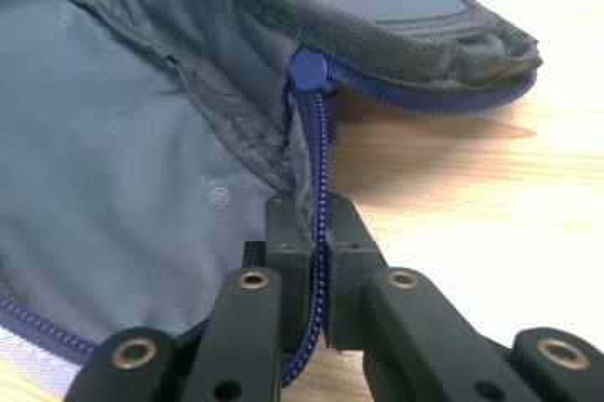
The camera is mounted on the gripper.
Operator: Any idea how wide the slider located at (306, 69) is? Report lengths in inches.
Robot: Maybe 0.4 inches.
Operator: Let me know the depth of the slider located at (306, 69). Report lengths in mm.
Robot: Approximately 93 millimetres.
